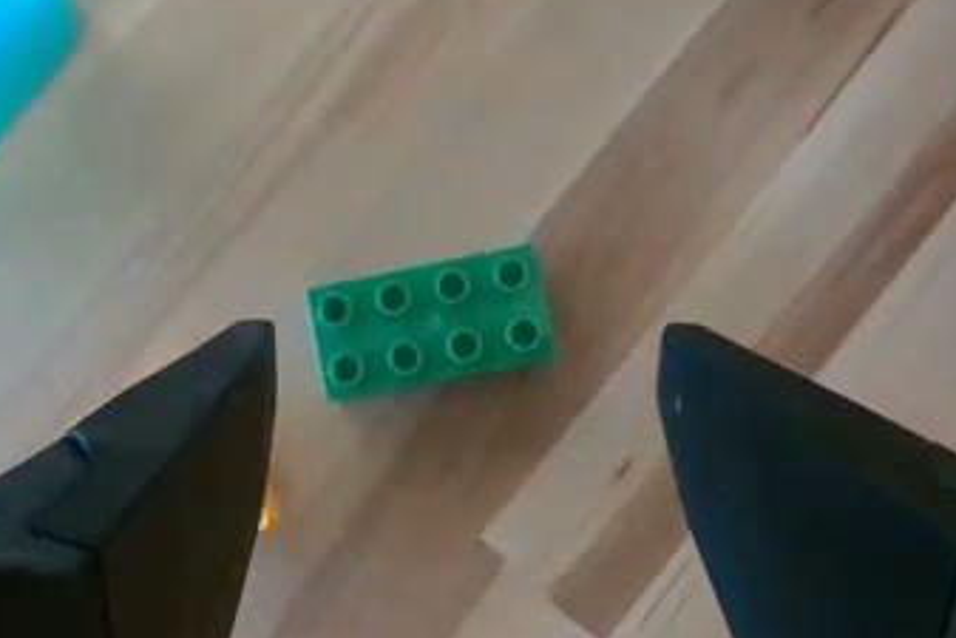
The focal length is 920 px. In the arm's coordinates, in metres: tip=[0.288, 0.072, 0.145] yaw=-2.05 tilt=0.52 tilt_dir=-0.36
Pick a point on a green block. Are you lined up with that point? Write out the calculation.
Green block: pixel (429, 321)
Where the gripper would land: (476, 368)
Gap right in the picture ≈ -0.012 m
Gap up in the picture ≈ 0.013 m
Picture right, in the arm's axes = (cos(yaw), sin(yaw)) = (cos(-2.05), sin(-2.05)) = (-0.461, -0.887)
Picture up, in the arm's axes = (-sin(yaw), cos(yaw)) = (0.887, -0.461)
Move = gap right · picture right + gap up · picture up = -0.012 · (-0.461, -0.887) + 0.013 · (0.887, -0.461) = (0.017, 0.005) m
Goal = tip + move = (0.288, 0.072) + (0.017, 0.005) = (0.305, 0.077) m
Distance to move = √(0.017² + 0.005²) = 0.018 m
Lined up (within 0.02 m)? 0.018 < 0.02, so yes
